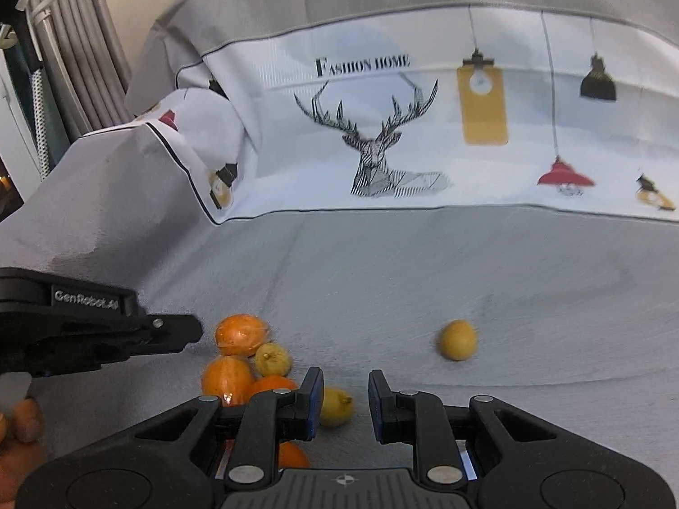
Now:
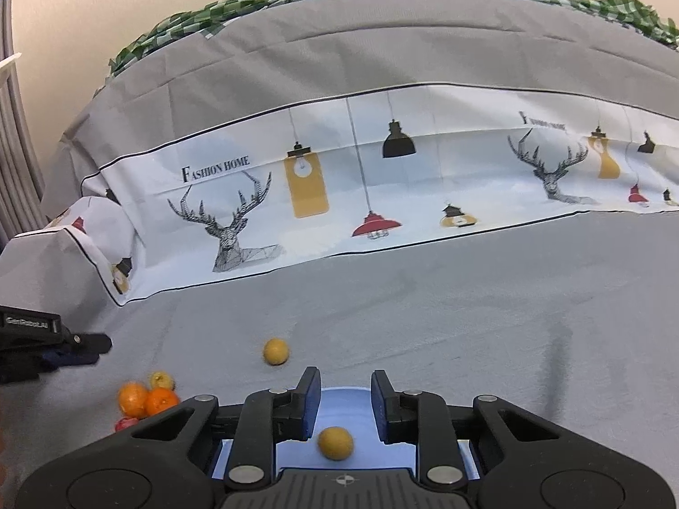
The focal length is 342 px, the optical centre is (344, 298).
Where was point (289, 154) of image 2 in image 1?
[465, 63]
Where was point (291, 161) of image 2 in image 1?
[466, 71]
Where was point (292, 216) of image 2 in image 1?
[461, 140]
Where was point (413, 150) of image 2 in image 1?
[613, 97]
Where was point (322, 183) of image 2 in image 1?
[503, 107]
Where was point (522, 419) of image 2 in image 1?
on the gripper
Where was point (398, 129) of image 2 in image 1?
[601, 67]
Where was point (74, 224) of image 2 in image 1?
[161, 118]
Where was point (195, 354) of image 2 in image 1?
[327, 318]
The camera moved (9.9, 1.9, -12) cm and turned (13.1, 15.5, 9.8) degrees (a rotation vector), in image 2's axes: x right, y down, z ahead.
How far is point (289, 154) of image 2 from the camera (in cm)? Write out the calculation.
Same point in image 1: (465, 63)
Lens distortion: too large to triangulate
Depth: about 54.2 cm
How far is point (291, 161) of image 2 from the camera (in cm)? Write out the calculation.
Same point in image 1: (466, 71)
Lens distortion: too large to triangulate
Depth: about 54.8 cm
